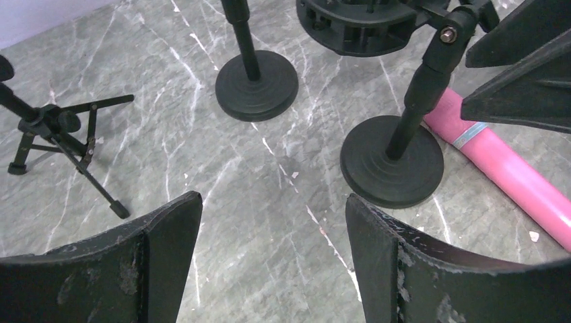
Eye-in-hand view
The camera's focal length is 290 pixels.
What distance is the surface at (x=437, y=79) from the camera at, in inches? No need to be exact. Leave out the unit.
Answer:
8
Along the viewing direction, how far away is the surface at (x=503, y=126), in inches? No need to be exact. Leave out the unit.
Answer:
13
Is it the case that the surface at (x=77, y=271) is closer to the camera than the surface at (x=404, y=121)? Reply YES or NO.
Answer:
YES
Which one's further back, the surface at (x=372, y=13) or the surface at (x=95, y=216)?
Answer:
surface at (x=95, y=216)
Distance of the surface at (x=503, y=126) relative to the surface at (x=437, y=79), in inches? No need to be exact. Leave out the unit.
Answer:
8
Give me the depth of the surface at (x=503, y=256). Report lengths in inches. No need to be exact. Leave out the unit.
Answer:
11
Judging from the image, how far is the surface at (x=404, y=121) from the surface at (x=372, y=13), in inches? No need to be exact. Leave out the unit.
Answer:
4
